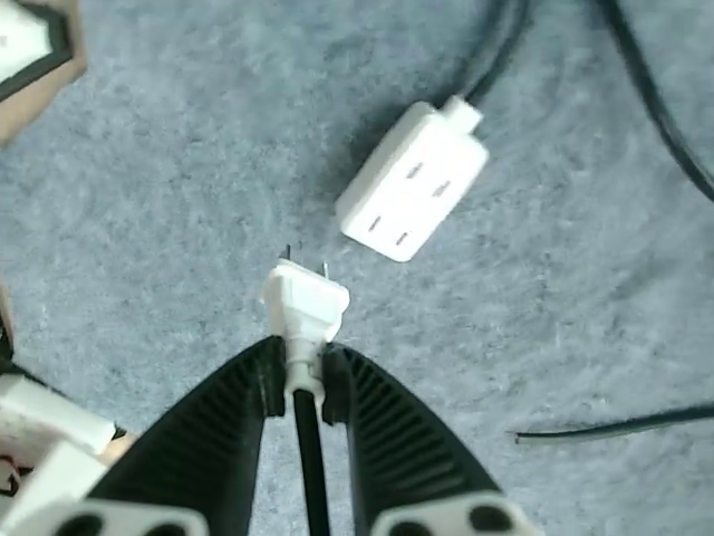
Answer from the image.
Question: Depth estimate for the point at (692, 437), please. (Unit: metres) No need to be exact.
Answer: about 0.27 m

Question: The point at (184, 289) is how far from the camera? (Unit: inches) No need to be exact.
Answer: about 9 in

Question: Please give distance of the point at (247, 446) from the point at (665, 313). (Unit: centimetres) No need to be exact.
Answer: about 21 cm

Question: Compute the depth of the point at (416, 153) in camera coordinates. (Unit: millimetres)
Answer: about 176 mm

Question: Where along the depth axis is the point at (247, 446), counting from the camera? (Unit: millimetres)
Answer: about 97 mm

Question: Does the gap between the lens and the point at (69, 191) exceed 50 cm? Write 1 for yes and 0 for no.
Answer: 0

